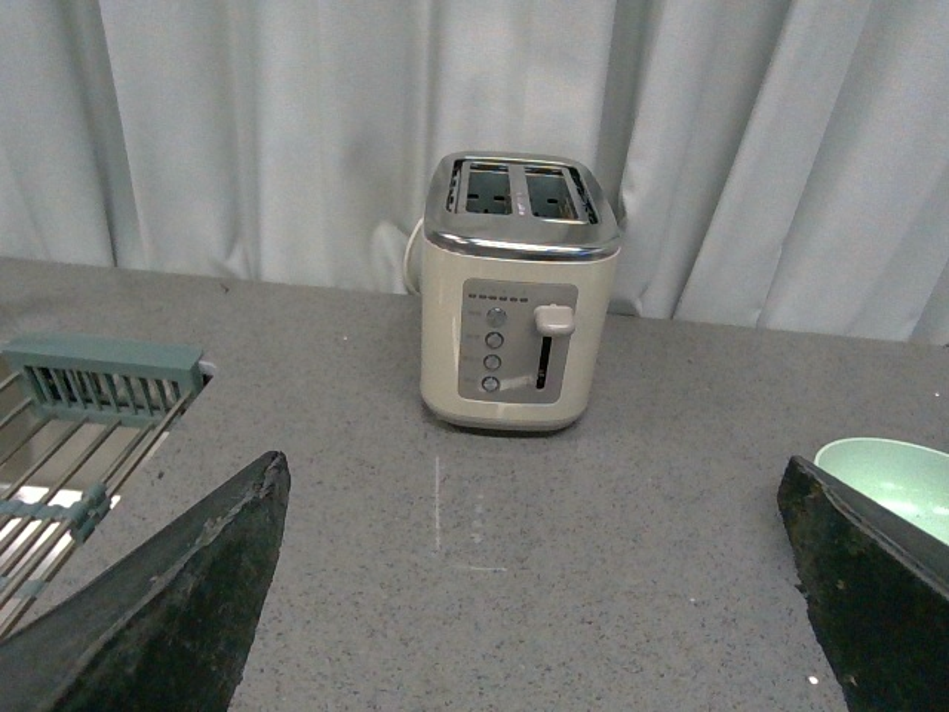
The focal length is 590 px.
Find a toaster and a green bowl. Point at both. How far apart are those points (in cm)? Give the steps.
Toaster: at (519, 226), depth ≈ 43.2 cm
Green bowl: at (905, 475), depth ≈ 45.0 cm
Offset in the image plane ≈ 35.1 cm
Depth offset = 45.0 − 43.2 = 1.8 cm
Straight-line distance = √(offset in the image plane² + depth offset²) = √(35.1² + 1.8²) = 35.1 cm
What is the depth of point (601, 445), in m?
0.519
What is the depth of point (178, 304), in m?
0.699
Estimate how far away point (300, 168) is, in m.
0.673
